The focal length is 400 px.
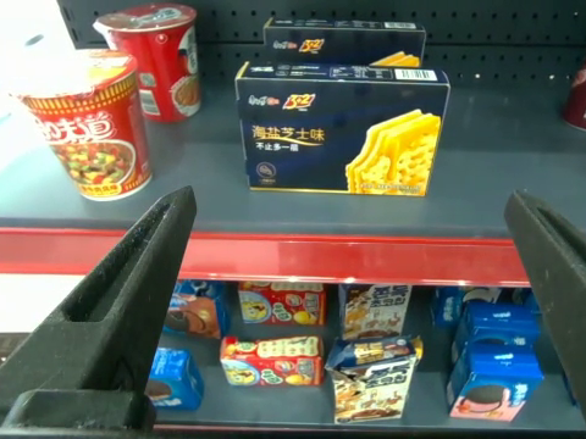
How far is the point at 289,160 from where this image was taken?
1.068ft

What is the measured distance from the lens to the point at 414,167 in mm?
320

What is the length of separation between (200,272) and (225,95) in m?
0.26

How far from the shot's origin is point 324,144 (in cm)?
31.3

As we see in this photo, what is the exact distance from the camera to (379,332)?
0.66m

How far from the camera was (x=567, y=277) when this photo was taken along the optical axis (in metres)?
0.09

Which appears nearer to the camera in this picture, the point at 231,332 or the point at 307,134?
the point at 307,134

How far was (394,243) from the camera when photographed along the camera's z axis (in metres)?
0.30

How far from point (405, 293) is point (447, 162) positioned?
282mm

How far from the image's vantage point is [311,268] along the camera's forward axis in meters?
0.32

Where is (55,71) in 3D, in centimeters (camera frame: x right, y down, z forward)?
(-17.6, -11.1, 30.8)

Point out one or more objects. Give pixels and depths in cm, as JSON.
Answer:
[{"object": "navy cracker box", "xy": [343, 128], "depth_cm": 30.3}]

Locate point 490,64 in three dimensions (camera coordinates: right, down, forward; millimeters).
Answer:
(254, -201, 497)

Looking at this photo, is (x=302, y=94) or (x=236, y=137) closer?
(x=302, y=94)

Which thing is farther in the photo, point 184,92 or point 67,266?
point 184,92

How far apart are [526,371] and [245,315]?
440 millimetres

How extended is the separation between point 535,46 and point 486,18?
7.6cm

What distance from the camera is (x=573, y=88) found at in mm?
428
